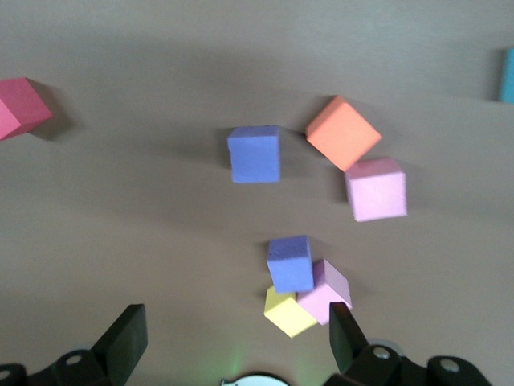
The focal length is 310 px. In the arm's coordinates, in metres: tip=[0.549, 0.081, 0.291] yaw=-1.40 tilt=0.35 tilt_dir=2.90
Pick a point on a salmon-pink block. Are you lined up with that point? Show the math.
Salmon-pink block: pixel (24, 110)
Where the gripper would land: (275, 161)
Offset right in the picture ≈ -0.338 m
Offset up in the picture ≈ 0.055 m
Picture right, in the arm's axes = (cos(yaw), sin(yaw)) = (cos(-1.40), sin(-1.40)) = (0.170, -0.985)
Picture up, in the arm's axes = (-sin(yaw), cos(yaw)) = (0.985, 0.170)
Move = offset right · picture right + offset up · picture up = -0.338 · (0.170, -0.985) + 0.055 · (0.985, 0.170) = (-0.003, 0.342) m
New position = tip + move = (0.549, 0.081) + (-0.003, 0.342) = (0.546, 0.423) m
Length of the move = √((-0.003)² + 0.342²) = 0.342 m
Lined up (within 0.02 m)? 0.342 ≥ 0.02, so no
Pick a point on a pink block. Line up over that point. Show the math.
Pink block: pixel (331, 285)
Where the gripper would land: (275, 161)
Offset right in the picture ≈ 0.083 m
Offset up in the picture ≈ -0.194 m
Picture right, in the arm's axes = (cos(yaw), sin(yaw)) = (cos(-1.40), sin(-1.40)) = (0.170, -0.985)
Picture up, in the arm's axes = (-sin(yaw), cos(yaw)) = (0.985, 0.170)
Move = offset right · picture right + offset up · picture up = 0.083 · (0.170, -0.985) + (-0.194) · (0.985, 0.170) = (-0.177, -0.115) m
New position = tip + move = (0.549, 0.081) + (-0.177, -0.115) = (0.372, -0.034) m
Length of the move = √((-0.177)² + (-0.115)²) = 0.211 m
Lined up before the move (within 0.02 m)? 0.211 ≥ 0.02, so no
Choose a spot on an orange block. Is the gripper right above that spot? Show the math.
Orange block: pixel (340, 133)
Where the gripper would land: (275, 161)
Offset right in the picture ≈ 0.073 m
Offset up in the picture ≈ 0.036 m
Picture right, in the arm's axes = (cos(yaw), sin(yaw)) = (cos(-1.40), sin(-1.40)) = (0.170, -0.985)
Picture up, in the arm's axes = (-sin(yaw), cos(yaw)) = (0.985, 0.170)
Move = offset right · picture right + offset up · picture up = 0.073 · (0.170, -0.985) + 0.036 · (0.985, 0.170) = (0.048, -0.066) m
New position = tip + move = (0.549, 0.081) + (0.048, -0.066) = (0.597, 0.015) m
Length of the move = √(0.048² + (-0.066)²) = 0.082 m
Lined up (within 0.02 m)? 0.082 ≥ 0.02, so no
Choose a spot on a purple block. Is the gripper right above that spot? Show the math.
Purple block: pixel (375, 181)
Where the gripper would land: (275, 161)
Offset right in the picture ≈ 0.121 m
Offset up in the picture ≈ -0.023 m
Picture right, in the arm's axes = (cos(yaw), sin(yaw)) = (cos(-1.40), sin(-1.40)) = (0.170, -0.985)
Picture up, in the arm's axes = (-sin(yaw), cos(yaw)) = (0.985, 0.170)
Move = offset right · picture right + offset up · picture up = 0.121 · (0.170, -0.985) + (-0.023) · (0.985, 0.170) = (-0.002, -0.123) m
New position = tip + move = (0.549, 0.081) + (-0.002, -0.123) = (0.547, -0.042) m
Length of the move = √((-0.002)² + (-0.123)²) = 0.123 m
Lined up (within 0.02 m)? 0.123 ≥ 0.02, so no
